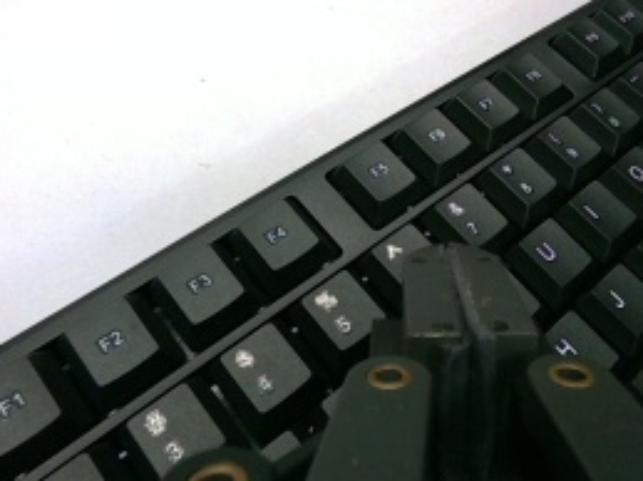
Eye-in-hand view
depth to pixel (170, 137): 6.4in
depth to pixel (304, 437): 4.0in
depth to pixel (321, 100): 6.7in
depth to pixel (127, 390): 4.1in
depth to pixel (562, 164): 5.1in
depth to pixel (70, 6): 7.4in
